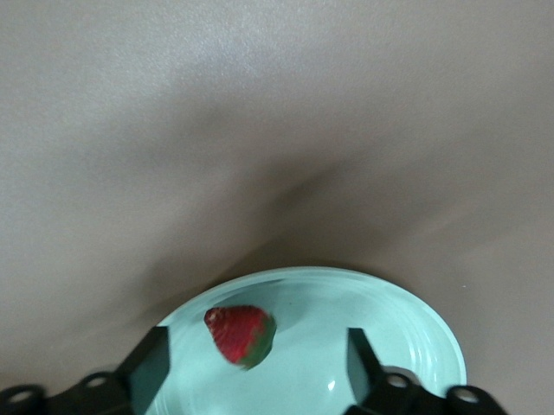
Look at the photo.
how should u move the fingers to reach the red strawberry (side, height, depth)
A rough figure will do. 1 cm to the left, 0 cm up and 0 cm forward to reach the red strawberry.
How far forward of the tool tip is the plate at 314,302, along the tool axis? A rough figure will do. Roughly 2 cm.
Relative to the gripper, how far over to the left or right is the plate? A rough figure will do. It comes to 3 cm to the right.
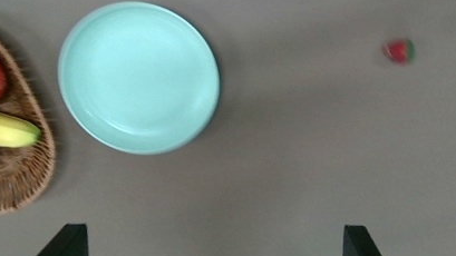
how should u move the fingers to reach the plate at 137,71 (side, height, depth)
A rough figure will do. 13 cm to the left, 3 cm up and 40 cm forward to reach the plate at 137,71.
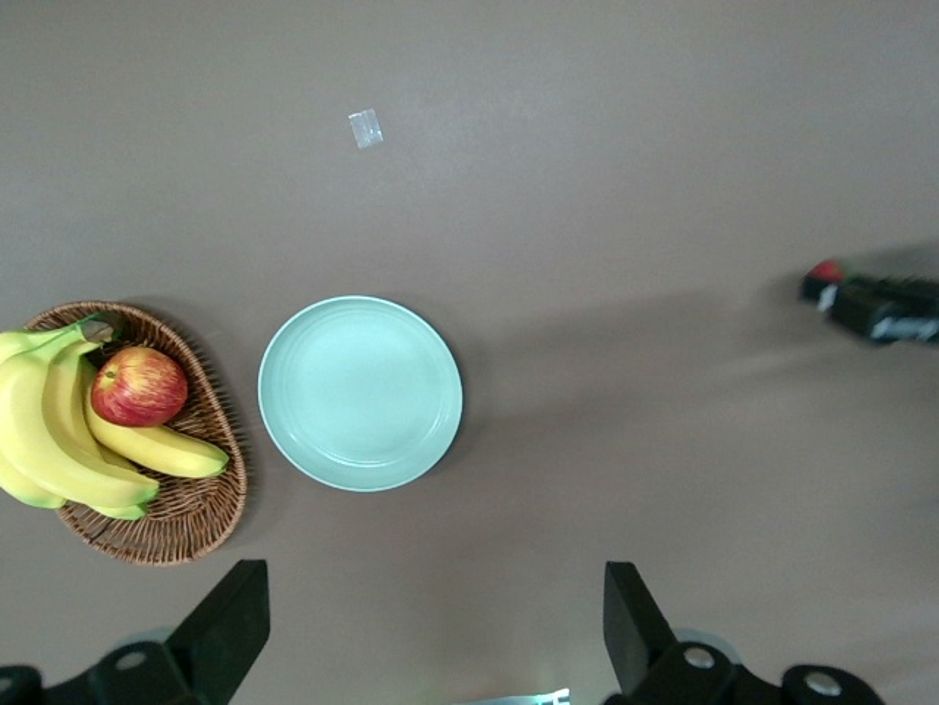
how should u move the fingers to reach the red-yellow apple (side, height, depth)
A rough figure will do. 29 cm to the left, 1 cm up and 34 cm forward to reach the red-yellow apple.
